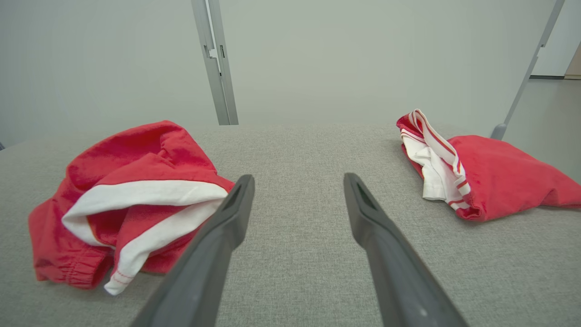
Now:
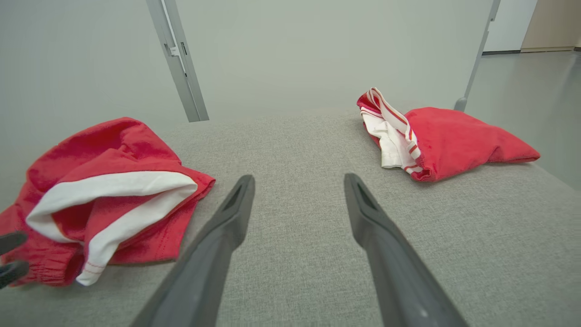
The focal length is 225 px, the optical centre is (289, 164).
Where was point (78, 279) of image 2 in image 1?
[106, 287]
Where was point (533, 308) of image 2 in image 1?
out of view
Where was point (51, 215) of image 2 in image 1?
[87, 217]
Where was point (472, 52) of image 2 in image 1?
[518, 75]
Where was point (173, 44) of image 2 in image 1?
[212, 46]
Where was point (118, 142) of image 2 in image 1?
[157, 146]
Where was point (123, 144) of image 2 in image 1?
[163, 149]
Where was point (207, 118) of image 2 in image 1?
[236, 122]
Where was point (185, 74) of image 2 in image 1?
[220, 74]
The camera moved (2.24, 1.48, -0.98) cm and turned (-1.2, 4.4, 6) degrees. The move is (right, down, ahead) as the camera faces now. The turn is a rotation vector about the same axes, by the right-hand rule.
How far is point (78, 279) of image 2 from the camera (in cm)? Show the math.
Same point in image 1: (106, 287)
Lens distortion: too large to triangulate
Depth ≈ 16.1 cm
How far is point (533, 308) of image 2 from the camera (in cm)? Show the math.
Same point in image 1: out of view, so can't triangulate
Depth ≈ 16.1 cm
